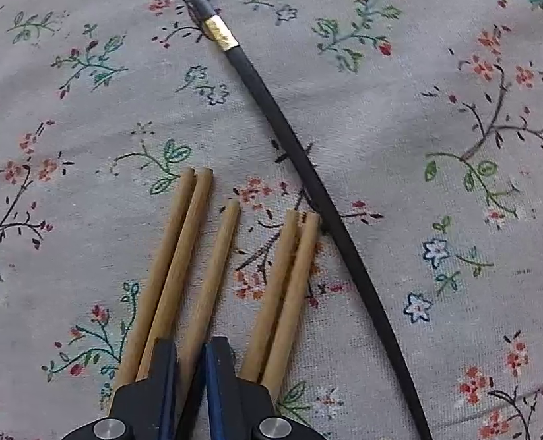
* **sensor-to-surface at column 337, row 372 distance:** 117 millimetres
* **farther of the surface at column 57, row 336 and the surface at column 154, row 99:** the surface at column 154, row 99
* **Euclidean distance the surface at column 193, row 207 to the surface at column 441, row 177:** 85 millimetres
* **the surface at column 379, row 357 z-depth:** 117 millimetres
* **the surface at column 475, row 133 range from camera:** 131 millimetres
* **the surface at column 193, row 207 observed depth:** 135 millimetres
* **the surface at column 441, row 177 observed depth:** 129 millimetres
